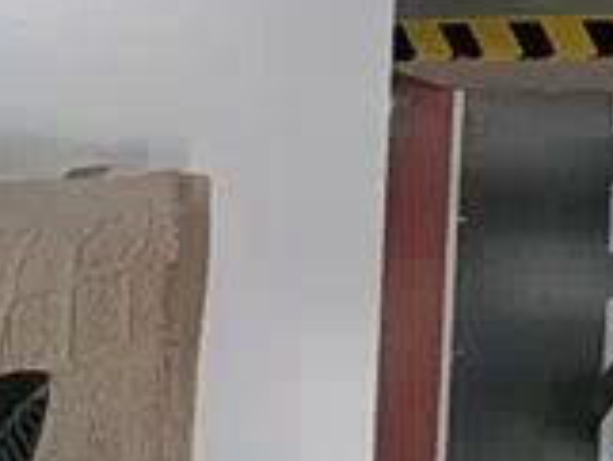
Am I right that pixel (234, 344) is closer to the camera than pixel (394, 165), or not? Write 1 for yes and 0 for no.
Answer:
1
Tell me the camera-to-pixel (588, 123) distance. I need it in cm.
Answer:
Approx. 541 cm
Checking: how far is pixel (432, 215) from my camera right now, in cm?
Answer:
Approx. 302 cm
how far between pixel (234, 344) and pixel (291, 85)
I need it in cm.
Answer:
Approx. 14 cm
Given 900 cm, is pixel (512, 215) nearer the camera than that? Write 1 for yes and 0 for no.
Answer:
1
